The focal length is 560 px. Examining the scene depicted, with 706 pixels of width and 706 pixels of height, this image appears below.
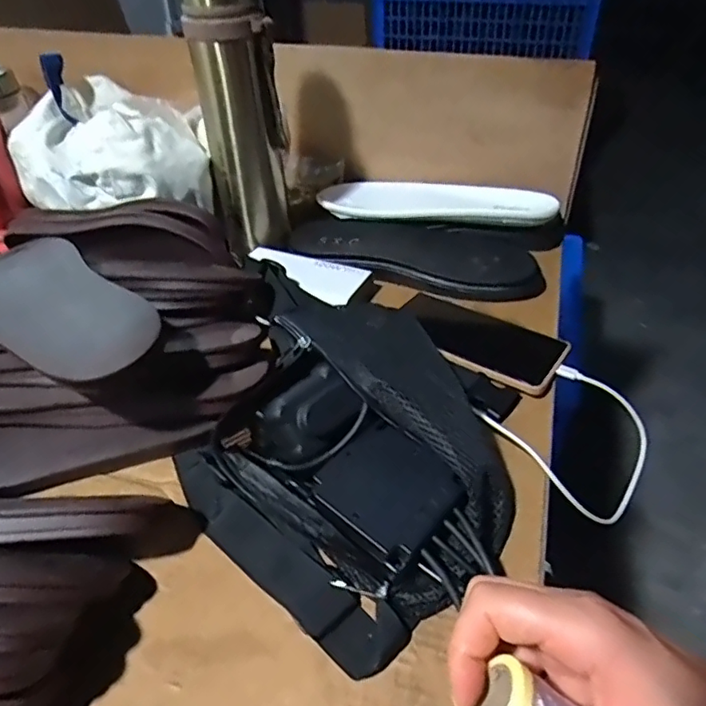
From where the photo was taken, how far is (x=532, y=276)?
59.2cm

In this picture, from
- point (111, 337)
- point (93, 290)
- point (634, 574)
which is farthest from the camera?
point (634, 574)

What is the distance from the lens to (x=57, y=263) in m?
0.475

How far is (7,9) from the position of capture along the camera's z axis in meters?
1.974

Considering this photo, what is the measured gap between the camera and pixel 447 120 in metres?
0.681

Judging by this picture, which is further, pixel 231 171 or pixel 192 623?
pixel 231 171

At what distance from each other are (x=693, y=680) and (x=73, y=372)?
1.181 feet

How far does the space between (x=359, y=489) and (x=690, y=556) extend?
1108mm

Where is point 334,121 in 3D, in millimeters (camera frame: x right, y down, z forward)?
(-24, -303, 727)

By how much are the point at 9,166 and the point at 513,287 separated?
623 millimetres

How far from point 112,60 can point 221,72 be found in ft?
1.068

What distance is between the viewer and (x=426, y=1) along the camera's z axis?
1.942 meters

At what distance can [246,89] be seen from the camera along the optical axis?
1.856ft

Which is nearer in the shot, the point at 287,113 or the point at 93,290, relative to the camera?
the point at 93,290

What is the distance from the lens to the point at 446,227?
0.663 metres

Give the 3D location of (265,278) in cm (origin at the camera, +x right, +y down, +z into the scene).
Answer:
(-8.5, -7.3, 55.1)

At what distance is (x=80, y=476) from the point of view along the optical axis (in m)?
0.427

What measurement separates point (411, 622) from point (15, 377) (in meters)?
0.345

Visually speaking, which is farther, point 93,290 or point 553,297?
point 553,297

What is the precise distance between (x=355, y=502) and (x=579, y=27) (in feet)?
6.962

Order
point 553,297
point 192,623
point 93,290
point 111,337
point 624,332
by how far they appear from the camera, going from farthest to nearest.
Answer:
point 624,332 → point 553,297 → point 93,290 → point 111,337 → point 192,623

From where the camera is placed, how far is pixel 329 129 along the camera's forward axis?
738 millimetres

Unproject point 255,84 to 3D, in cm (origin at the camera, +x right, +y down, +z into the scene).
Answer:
(-9.9, -27.3, 56.3)
